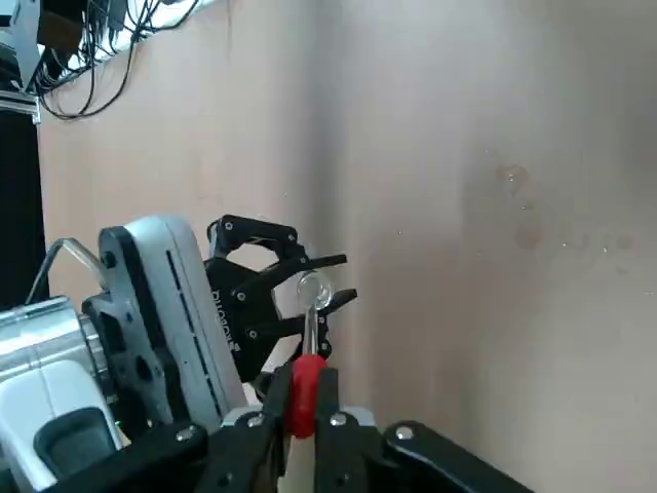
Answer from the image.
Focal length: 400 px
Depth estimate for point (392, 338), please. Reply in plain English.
It's about 44.7 centimeters away.
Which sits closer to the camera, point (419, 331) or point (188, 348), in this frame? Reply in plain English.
Going with point (188, 348).
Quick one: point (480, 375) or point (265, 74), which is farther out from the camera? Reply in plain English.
The more distant is point (265, 74).
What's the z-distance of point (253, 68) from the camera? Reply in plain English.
It's roughly 54.9 centimeters from the lens.
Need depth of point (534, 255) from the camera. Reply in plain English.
It's about 35.2 centimeters away.
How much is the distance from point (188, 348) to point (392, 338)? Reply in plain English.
Straight line: 33.1 centimeters.
